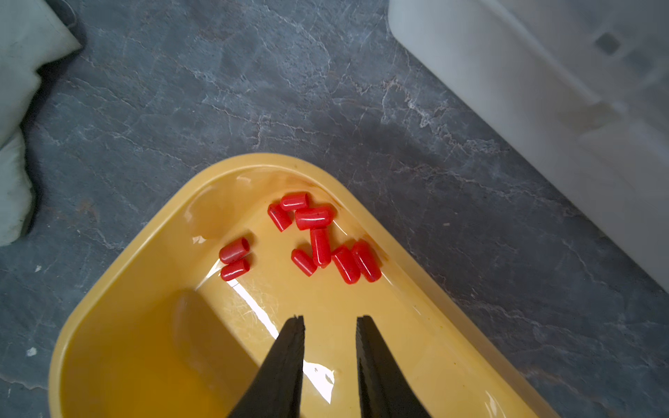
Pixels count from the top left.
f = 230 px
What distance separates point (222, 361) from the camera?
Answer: 0.158 m
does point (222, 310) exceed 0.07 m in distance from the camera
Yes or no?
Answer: Yes
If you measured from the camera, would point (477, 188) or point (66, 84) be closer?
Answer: Point (477, 188)
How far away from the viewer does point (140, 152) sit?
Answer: 0.170 m
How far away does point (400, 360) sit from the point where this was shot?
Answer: 0.151 m
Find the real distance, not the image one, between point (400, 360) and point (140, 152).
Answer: 0.225 m
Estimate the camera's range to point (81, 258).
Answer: 0.174 m
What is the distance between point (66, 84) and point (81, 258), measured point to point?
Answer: 0.122 m
